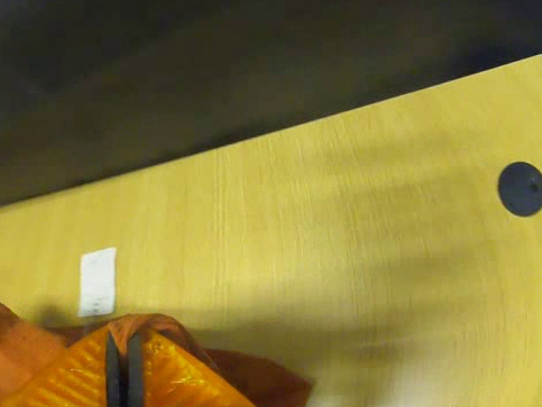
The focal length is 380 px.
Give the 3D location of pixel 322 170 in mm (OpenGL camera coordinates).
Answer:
(54, 36, -377)

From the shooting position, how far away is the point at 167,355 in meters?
0.113

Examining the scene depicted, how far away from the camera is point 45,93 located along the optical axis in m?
0.283

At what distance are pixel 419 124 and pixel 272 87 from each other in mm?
167

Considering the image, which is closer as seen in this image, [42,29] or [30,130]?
[42,29]

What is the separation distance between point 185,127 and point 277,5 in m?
0.182

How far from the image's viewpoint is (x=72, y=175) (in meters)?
0.404

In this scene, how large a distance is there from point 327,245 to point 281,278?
52 mm

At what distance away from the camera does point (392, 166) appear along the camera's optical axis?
0.358m

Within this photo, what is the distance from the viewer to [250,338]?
313 mm

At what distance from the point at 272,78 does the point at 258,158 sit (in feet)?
0.340

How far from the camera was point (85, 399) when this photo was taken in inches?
3.15

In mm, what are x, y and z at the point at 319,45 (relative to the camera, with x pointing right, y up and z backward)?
(55, 158, -314)

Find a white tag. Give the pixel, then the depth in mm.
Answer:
(97, 281), 374 mm

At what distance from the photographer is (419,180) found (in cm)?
34.4

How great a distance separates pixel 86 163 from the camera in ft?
1.291

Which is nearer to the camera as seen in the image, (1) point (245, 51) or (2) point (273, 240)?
(1) point (245, 51)

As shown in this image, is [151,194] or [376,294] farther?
[151,194]
